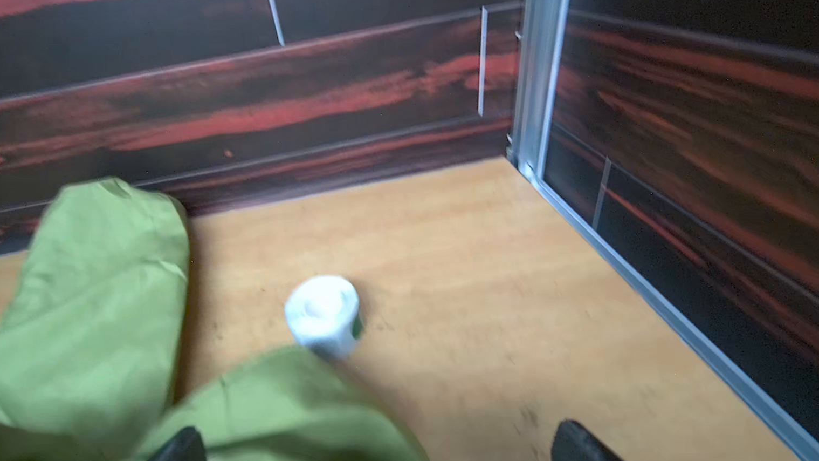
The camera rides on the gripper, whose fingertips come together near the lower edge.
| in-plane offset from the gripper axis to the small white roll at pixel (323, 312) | Left: 3.3 centimetres; down: 7.3 centimetres. |
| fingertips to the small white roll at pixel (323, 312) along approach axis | 14.6 centimetres. |
